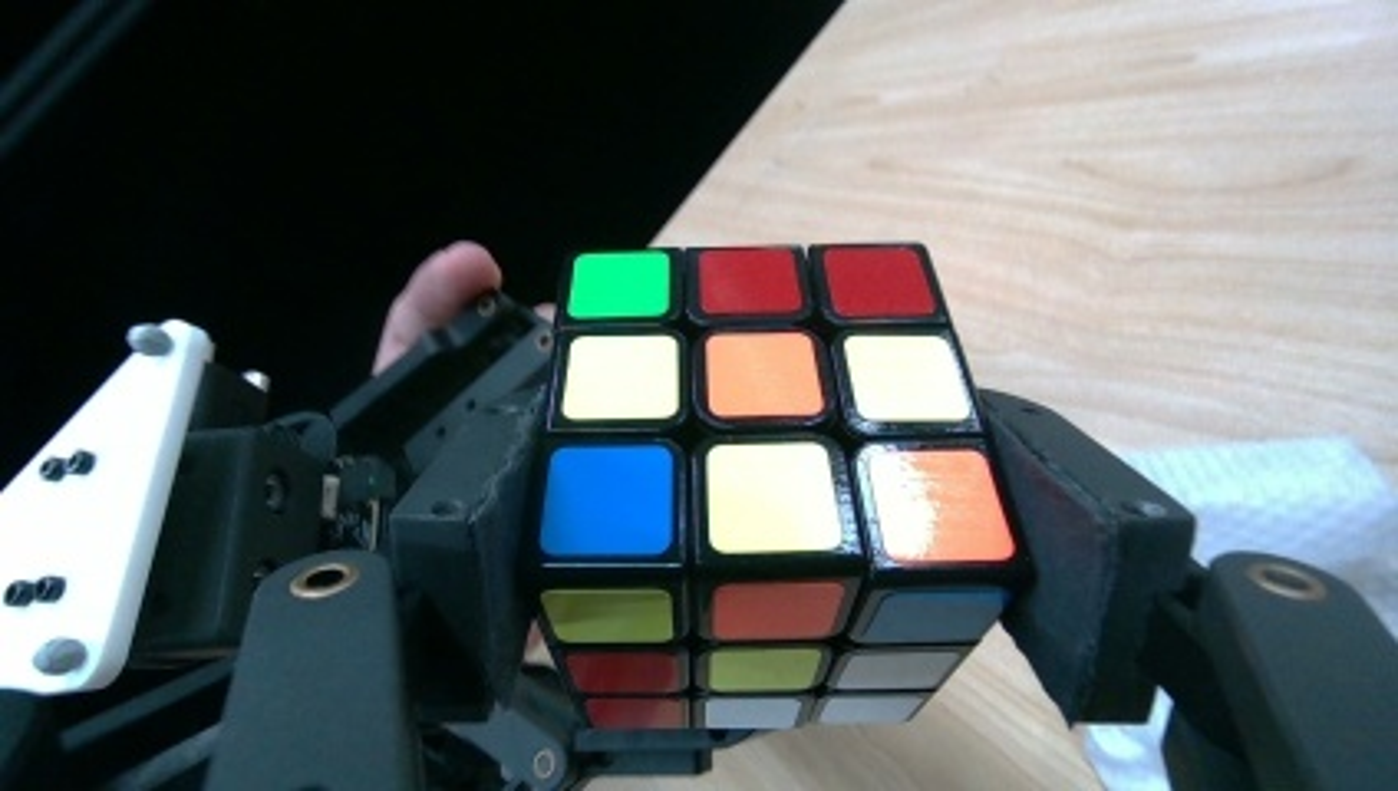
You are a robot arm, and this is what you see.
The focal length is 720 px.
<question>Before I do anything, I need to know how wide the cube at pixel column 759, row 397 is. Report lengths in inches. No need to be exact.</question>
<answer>2</answer>
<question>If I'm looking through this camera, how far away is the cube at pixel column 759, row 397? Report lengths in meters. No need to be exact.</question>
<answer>0.09</answer>
